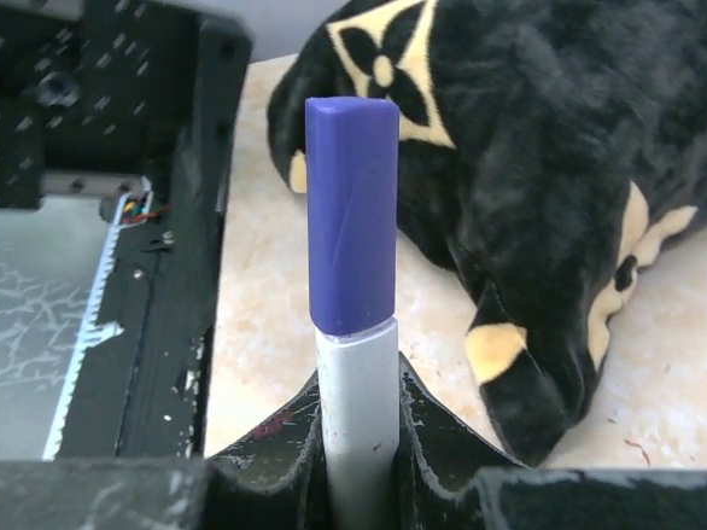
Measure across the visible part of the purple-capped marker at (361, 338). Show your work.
Actual span ≈ 1.2 cm
Edges: (316, 338), (397, 338)
Apparent span = 397 - 316 = 81 px
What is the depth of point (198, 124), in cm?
21.3
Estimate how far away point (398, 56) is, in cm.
37.8
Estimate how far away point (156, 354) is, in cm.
46.7
